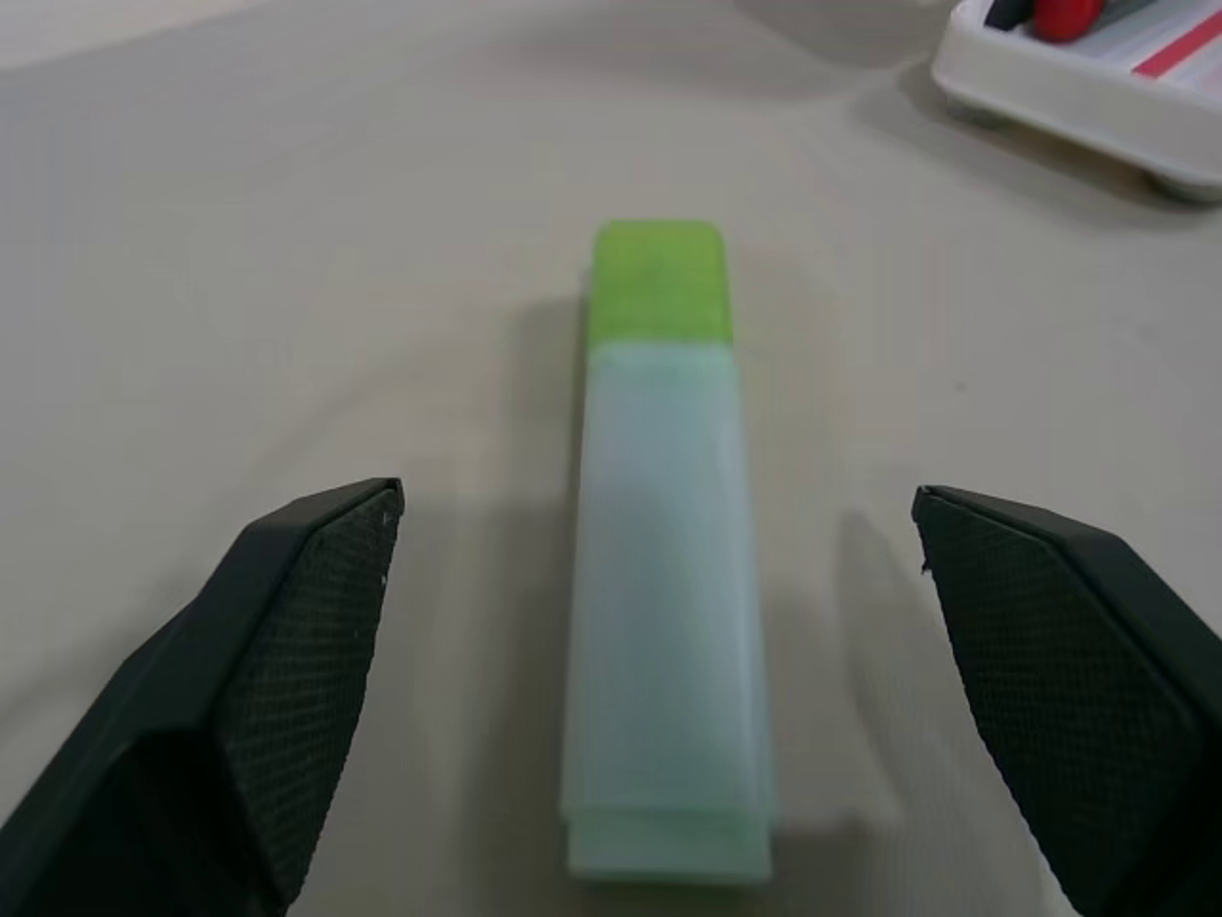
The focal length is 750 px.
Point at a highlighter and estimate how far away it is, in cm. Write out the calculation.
Location: (667, 595)
Edges: (574, 546), (756, 555)
Span in pixels = sqrt((756 - 574)^2 + (555 - 546)^2) = 182 px
Actual span ≈ 2.4 cm
Depth = focal length * actual span / span in pixels = 750 * 2.4 / 182 = 9.9 cm
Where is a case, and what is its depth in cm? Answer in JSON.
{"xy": [1089, 86], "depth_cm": 16.7}
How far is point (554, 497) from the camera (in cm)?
12.3
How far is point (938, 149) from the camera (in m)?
0.19
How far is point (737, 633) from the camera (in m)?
0.09
